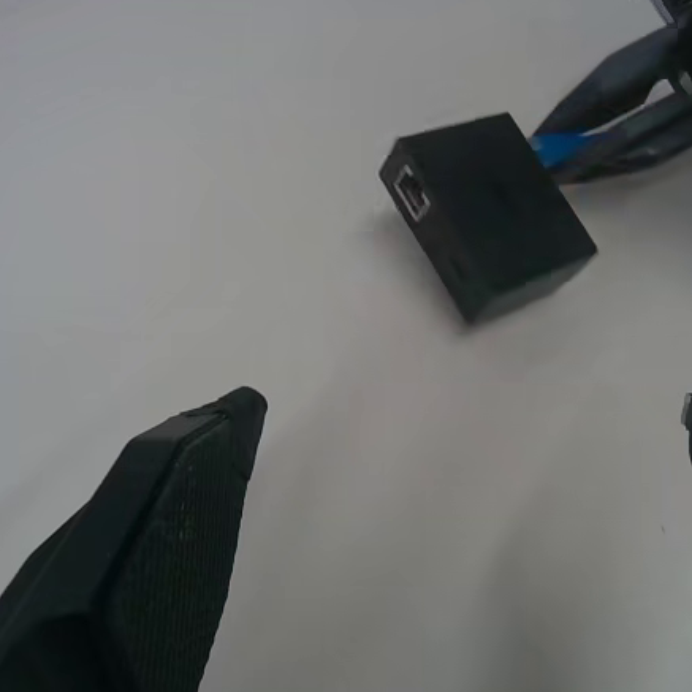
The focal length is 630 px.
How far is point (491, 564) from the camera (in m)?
0.15
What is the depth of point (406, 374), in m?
0.18
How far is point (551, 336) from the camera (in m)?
0.20
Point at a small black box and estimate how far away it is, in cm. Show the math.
Position in the image: (493, 222)
Opposite edges: (438, 130), (539, 297)
Size in the image = √((539 − 438)² + (297 − 130)²) = 195 px
Physical size ≈ 6.0 cm
Depth = focal length × physical size / size in the image = 630 × 6.0 / 195 = 19.4 cm
